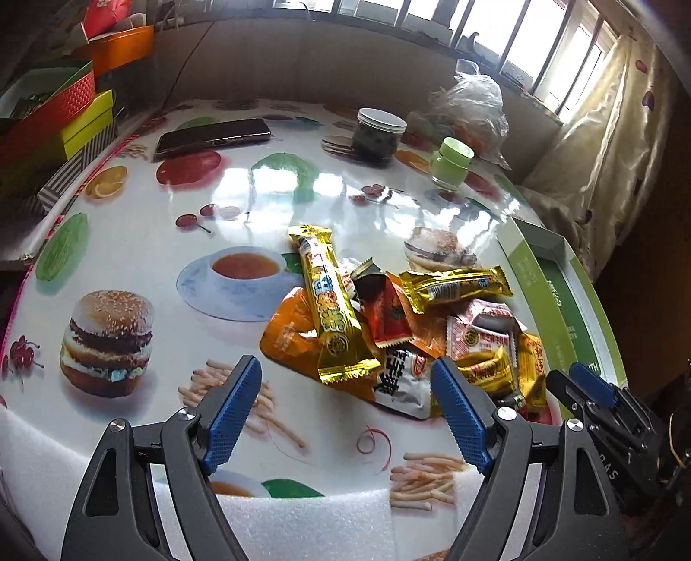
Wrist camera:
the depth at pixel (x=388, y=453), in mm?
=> 140
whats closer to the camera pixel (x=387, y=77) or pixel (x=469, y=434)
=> pixel (x=469, y=434)
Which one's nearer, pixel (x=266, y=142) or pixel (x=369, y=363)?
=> pixel (x=369, y=363)
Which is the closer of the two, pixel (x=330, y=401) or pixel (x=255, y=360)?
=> pixel (x=255, y=360)
